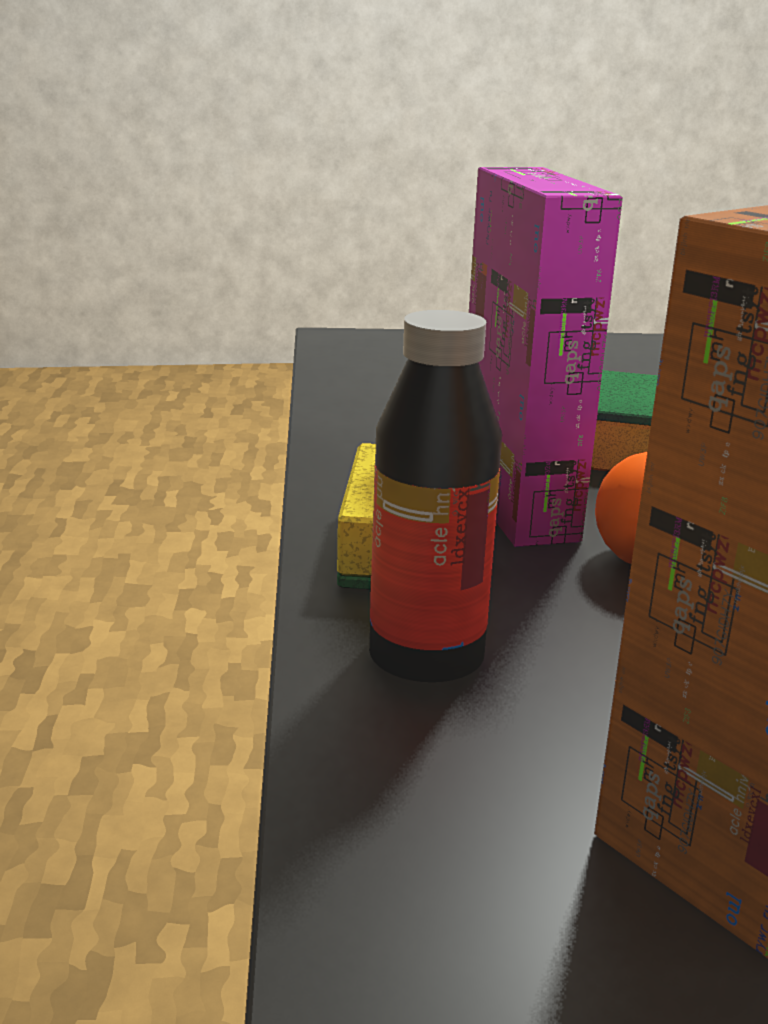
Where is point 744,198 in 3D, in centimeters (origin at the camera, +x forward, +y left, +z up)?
(327.2, -107.1, 93.1)

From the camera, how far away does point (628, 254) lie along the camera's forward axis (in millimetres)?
3283

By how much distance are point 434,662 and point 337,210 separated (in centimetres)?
280.6

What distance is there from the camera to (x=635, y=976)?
0.307 metres

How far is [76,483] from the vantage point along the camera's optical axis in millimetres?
2378

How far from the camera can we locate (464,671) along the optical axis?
442 millimetres

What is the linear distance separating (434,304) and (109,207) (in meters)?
0.954

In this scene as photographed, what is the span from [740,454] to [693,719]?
8.1cm

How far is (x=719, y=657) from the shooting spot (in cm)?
30.1

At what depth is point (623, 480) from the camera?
1.693 feet

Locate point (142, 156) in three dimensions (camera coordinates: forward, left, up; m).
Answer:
(2.944, 0.645, 0.950)

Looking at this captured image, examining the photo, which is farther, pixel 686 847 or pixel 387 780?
pixel 387 780

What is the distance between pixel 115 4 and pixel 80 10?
0.291ft

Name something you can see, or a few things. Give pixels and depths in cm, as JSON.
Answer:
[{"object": "box", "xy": [543, 338], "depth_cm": 51.0}]

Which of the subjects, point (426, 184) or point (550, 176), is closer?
point (550, 176)

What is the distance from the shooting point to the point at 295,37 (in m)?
2.886

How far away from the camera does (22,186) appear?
2.924m

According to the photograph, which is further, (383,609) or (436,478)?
(383,609)
